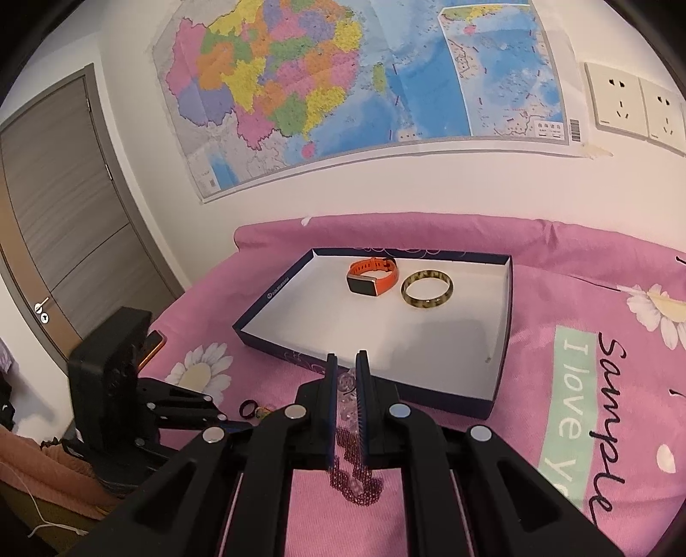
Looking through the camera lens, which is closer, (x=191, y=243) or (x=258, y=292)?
(x=258, y=292)

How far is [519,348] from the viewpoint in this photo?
0.660 feet

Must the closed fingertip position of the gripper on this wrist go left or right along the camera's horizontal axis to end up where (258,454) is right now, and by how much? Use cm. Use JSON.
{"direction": "left", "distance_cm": 2.3}

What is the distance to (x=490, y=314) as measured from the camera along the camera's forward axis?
0.798ft

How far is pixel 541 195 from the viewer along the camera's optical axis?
0.845ft

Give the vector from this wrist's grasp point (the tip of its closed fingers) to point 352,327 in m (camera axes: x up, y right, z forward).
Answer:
(0.002, 0.008, 0.164)

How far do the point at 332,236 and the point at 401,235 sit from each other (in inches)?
5.61

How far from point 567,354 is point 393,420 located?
21.3 centimetres

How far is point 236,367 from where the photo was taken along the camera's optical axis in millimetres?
299

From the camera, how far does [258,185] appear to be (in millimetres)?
547

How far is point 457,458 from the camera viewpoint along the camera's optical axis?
0.062 meters

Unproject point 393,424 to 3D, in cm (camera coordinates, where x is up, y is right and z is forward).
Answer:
(-3.9, 1.5, 7.3)

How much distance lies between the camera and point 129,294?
1.108m

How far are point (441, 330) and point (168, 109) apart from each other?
934 mm

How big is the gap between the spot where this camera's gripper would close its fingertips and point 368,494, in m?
0.109

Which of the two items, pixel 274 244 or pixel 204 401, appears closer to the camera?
pixel 204 401

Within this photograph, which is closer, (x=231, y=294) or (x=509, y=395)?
(x=509, y=395)

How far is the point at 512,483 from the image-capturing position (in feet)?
0.147

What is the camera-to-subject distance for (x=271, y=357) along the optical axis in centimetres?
29.6

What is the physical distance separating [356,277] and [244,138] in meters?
0.425

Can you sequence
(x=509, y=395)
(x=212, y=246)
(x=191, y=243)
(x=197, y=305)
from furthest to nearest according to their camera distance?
(x=191, y=243) > (x=212, y=246) > (x=197, y=305) > (x=509, y=395)

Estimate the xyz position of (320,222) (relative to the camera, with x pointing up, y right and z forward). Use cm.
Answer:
(14.3, -4.5, 49.2)

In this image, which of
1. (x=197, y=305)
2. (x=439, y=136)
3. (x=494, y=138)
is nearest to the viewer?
(x=494, y=138)

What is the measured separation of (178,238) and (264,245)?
79.0 centimetres

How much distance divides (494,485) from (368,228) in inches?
16.63

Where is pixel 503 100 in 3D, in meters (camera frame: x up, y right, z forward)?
(0.239, 0.194, 0.208)

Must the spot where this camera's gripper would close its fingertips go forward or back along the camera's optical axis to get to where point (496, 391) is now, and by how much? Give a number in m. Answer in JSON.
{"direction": "forward", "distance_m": 0.023}
